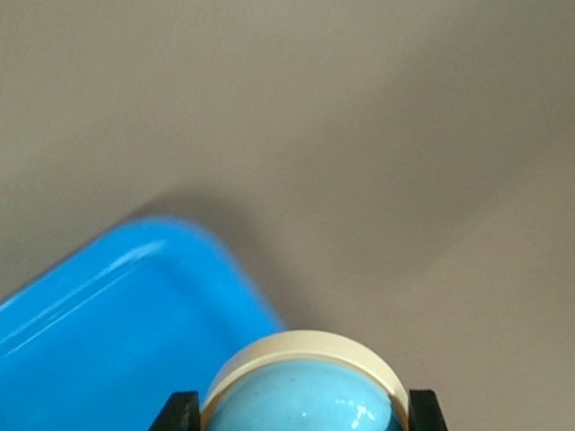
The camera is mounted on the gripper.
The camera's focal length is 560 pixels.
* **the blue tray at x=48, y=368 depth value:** 277 mm
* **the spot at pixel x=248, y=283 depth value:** 287 mm
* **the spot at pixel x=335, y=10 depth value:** 266 mm
